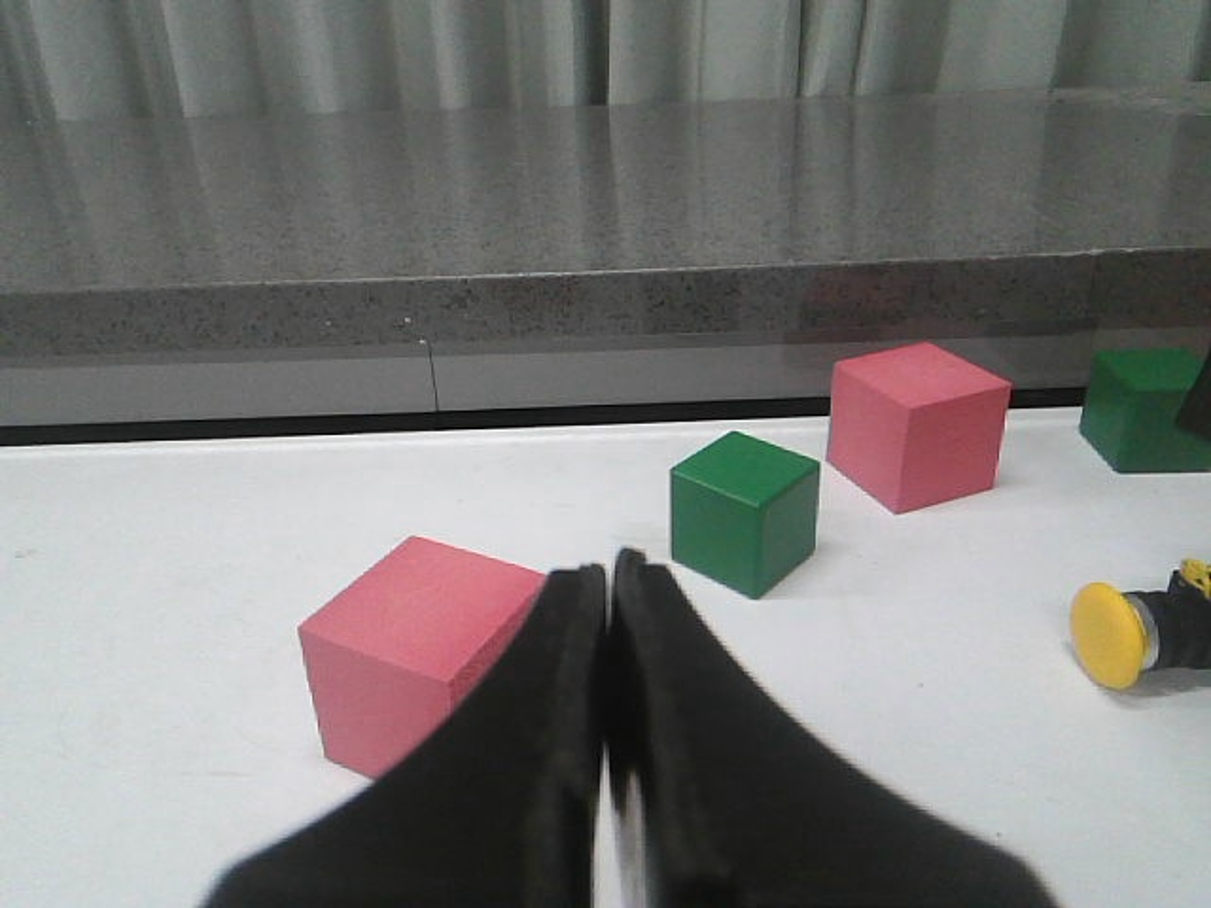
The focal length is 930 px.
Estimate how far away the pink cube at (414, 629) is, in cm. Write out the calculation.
True size ≈ 8.1 cm
Edges: (318, 726), (488, 556)
Size in pixels = √((488 − 318)² + (726 − 556)²) = 240 px
Distance from the camera = focal length × true size / size in pixels = 930 × 8.1 / 240 = 31.4 cm
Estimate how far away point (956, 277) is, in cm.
51.9
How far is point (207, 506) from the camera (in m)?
0.495
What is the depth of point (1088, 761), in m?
0.325
